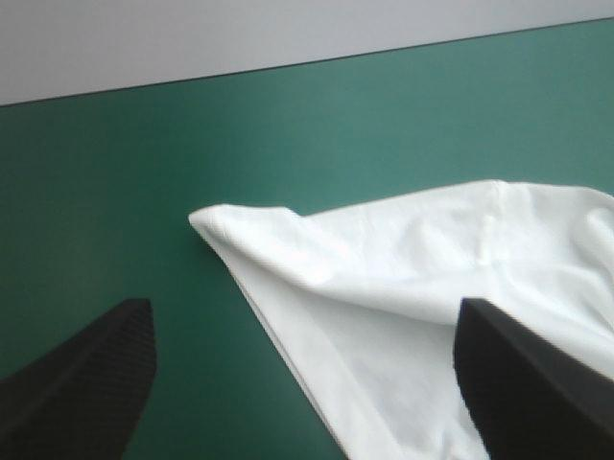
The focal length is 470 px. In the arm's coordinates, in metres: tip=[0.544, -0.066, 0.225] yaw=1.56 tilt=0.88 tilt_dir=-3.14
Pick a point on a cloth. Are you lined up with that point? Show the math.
Cloth: pixel (355, 289)
Where the gripper would land if lowered vertically: (314, 404)
Gap right in the picture: about 0.024 m
Gap up in the picture: about 0.059 m
Picture right, in the arm's axes = (cos(yaw), sin(yaw)) = (cos(1.56), sin(1.56)) = (0.011, 1.000)
Picture up, in the arm's axes = (-sin(yaw), cos(yaw)) = (-1.000, 0.011)
Move = gap right * picture right + gap up * picture up = 0.024 * (0.011, 1.000) + 0.059 * (-1.000, 0.011) = (-0.059, 0.025) m
Target = tip + move = (0.544, -0.066) + (-0.059, 0.025) = (0.485, -0.041) m
Distance to move = sqrt((-0.059)^2 + 0.025^2) = 0.064 m
Lined up (within 0.02 m)? 0.064 >= 0.02, so no
